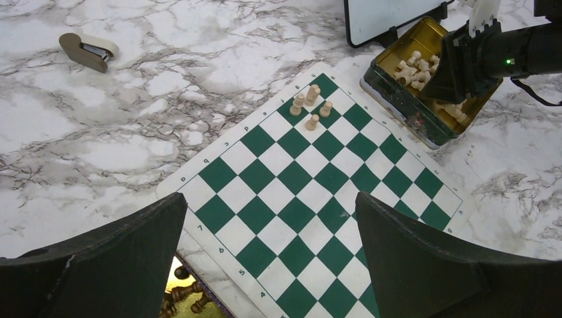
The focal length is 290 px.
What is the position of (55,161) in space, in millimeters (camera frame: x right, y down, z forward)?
(-283, 0, 352)

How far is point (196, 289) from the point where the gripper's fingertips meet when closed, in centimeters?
23.1

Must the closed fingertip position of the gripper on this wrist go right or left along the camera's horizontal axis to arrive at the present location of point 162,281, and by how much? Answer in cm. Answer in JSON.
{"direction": "left", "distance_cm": 4.3}

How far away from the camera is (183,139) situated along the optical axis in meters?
0.391

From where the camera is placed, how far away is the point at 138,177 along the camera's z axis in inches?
14.25

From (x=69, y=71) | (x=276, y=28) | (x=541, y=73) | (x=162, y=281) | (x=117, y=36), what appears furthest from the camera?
(x=276, y=28)

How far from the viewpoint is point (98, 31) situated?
0.429m

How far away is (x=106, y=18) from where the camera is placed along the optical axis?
439 mm

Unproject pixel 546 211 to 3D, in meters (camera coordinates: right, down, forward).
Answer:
(0.421, 0.078, 0.455)

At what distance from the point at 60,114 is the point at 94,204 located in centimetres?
13.5

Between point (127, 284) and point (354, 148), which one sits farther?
point (354, 148)

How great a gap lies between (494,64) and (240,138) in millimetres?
344

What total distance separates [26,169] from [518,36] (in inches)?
24.04

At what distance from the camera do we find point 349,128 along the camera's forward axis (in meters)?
0.443

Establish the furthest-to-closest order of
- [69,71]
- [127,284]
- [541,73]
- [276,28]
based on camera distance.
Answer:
1. [276,28]
2. [69,71]
3. [541,73]
4. [127,284]

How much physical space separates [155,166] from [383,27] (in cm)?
43.1

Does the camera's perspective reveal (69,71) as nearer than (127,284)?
No

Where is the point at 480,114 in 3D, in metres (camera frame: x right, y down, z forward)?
(0.349, -0.084, 0.504)

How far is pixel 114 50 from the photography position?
1.326ft

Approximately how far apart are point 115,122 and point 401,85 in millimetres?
406

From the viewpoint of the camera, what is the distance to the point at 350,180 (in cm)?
40.9

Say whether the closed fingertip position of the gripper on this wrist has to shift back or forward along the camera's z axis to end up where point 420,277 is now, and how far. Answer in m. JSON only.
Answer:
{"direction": "back", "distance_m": 0.069}

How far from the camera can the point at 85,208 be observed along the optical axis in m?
0.339

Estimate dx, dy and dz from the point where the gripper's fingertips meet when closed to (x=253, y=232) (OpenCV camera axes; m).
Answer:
(-0.031, 0.069, 0.212)

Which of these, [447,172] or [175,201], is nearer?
[175,201]

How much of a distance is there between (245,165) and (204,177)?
2.21 inches

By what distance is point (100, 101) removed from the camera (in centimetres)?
39.0
